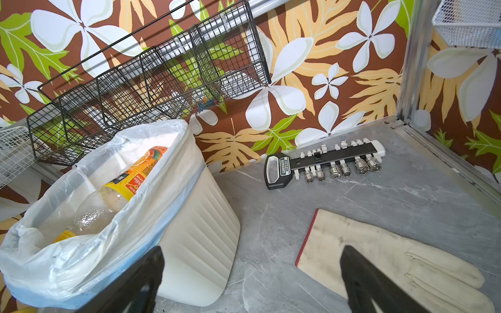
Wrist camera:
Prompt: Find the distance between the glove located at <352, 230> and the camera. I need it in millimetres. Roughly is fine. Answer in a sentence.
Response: Its depth is about 347mm.

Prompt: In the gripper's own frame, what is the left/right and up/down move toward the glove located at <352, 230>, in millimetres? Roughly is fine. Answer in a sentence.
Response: Shift 206mm right and 192mm down.

